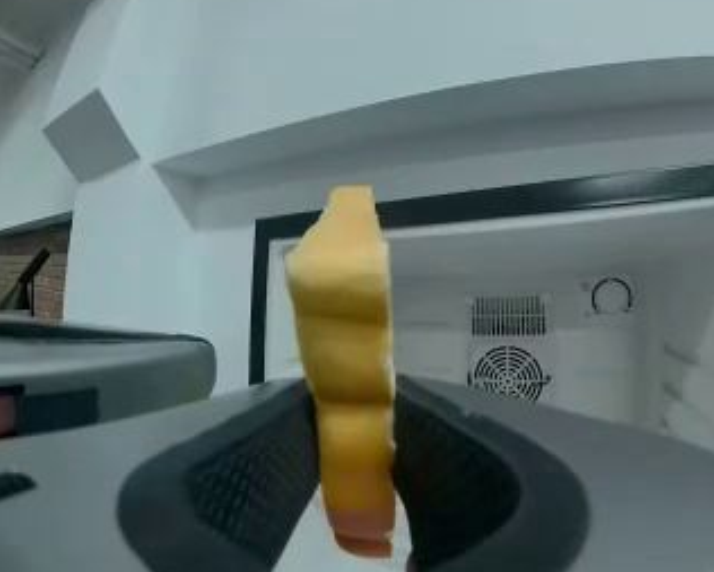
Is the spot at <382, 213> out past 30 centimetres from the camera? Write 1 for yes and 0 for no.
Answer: 0
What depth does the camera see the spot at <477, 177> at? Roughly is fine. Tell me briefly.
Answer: Depth: 57 centimetres.
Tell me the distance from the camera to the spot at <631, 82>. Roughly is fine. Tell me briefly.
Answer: Somewhere near 38 centimetres.
